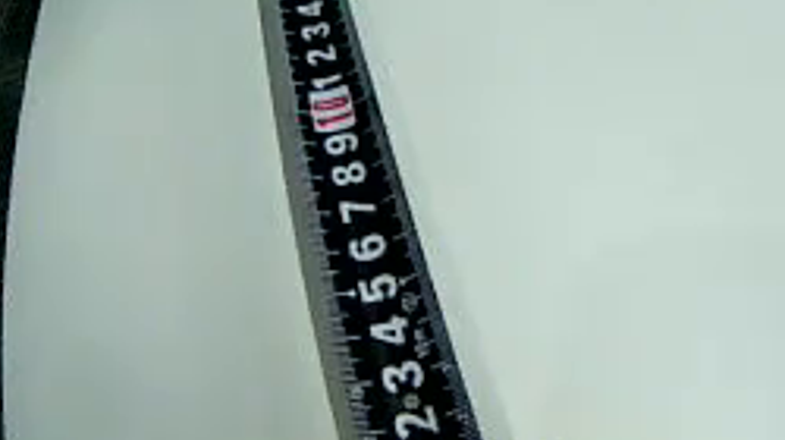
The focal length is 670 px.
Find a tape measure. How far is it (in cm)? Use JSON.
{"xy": [378, 322], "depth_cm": 13.5}
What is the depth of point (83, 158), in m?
0.18
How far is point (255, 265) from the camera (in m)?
0.16
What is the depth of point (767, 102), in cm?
17.5
